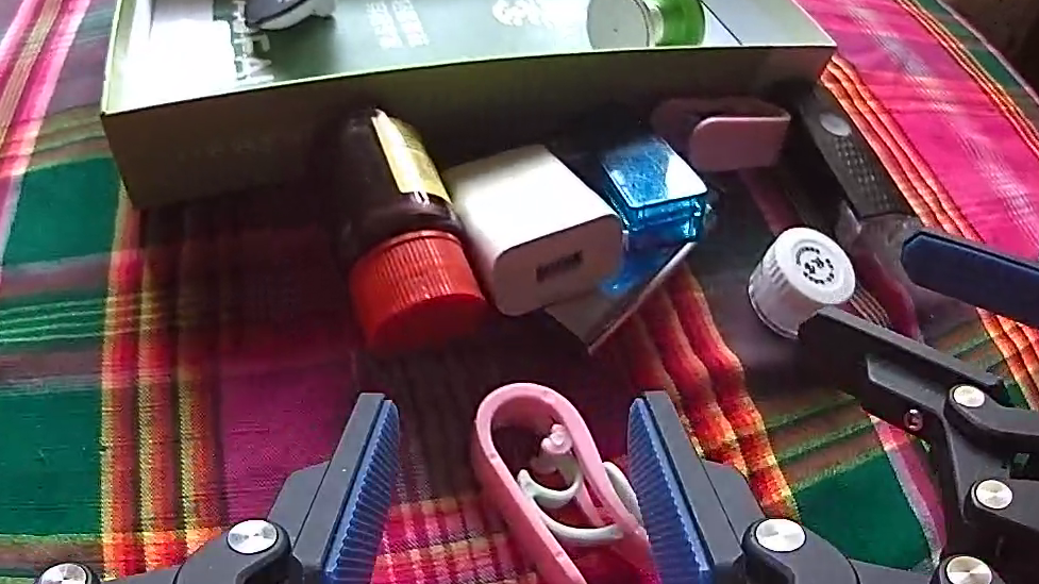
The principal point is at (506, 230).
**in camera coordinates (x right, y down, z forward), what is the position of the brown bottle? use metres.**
(-0.023, -0.004, 0.139)

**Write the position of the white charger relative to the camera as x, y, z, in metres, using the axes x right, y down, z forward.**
(0.008, -0.003, 0.142)

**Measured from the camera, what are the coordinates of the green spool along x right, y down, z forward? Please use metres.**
(0.046, -0.076, 0.208)

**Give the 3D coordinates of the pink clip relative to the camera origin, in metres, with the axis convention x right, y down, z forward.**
(0.008, 0.049, 0.122)

